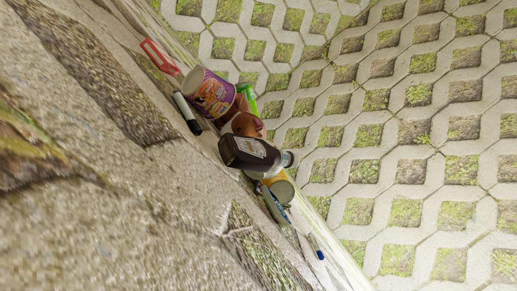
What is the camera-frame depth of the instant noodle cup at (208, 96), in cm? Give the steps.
Edges: (183, 79), (230, 107)
True size parallel to the image plane ≈ 13.2 cm
Size in the image = √((230 - 183)² + (107 - 79)²) = 55 px
Focal length ≈ 370 px
Depth = focal length · true size / size in the image = 370 · 13.2 / 55 = 88.8 cm
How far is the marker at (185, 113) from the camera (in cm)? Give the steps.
Edges: (174, 90), (199, 135)
True size parallel to the image plane ≈ 9.7 cm
Size in the image = √((199 - 174)² + (135 - 90)²) = 51 px
Depth = focal length · true size / size in the image = 370 · 9.7 / 51 = 70.4 cm
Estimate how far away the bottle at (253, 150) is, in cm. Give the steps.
Edges: (218, 148), (299, 162)
True size parallel to the image plane ≈ 17.3 cm
Size in the image = √((299 - 218)² + (162 - 148)²) = 82 px
Depth = focal length · true size / size in the image = 370 · 17.3 / 82 = 78.1 cm
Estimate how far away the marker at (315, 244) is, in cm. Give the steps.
Edges: (308, 233), (322, 260)
True size parallel to the image plane ≈ 8.4 cm
Size in the image = √((322 - 308)² + (260 - 233)²) = 30 px
Depth = focal length · true size / size in the image = 370 · 8.4 / 30 = 103.6 cm
